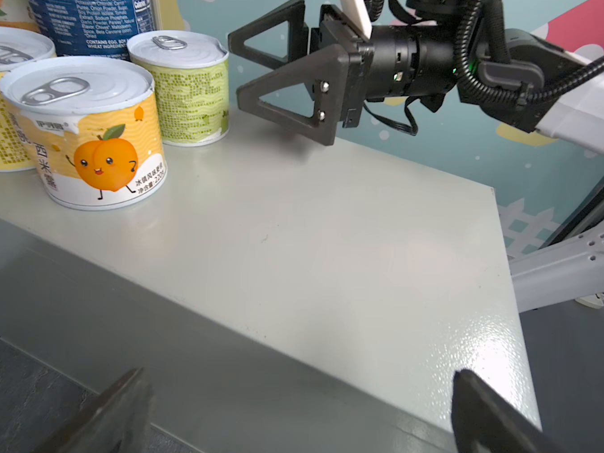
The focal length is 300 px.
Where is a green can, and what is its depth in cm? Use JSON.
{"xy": [184, 58], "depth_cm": 22.4}
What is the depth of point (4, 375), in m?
0.419
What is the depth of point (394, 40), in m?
0.247
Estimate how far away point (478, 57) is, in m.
0.247
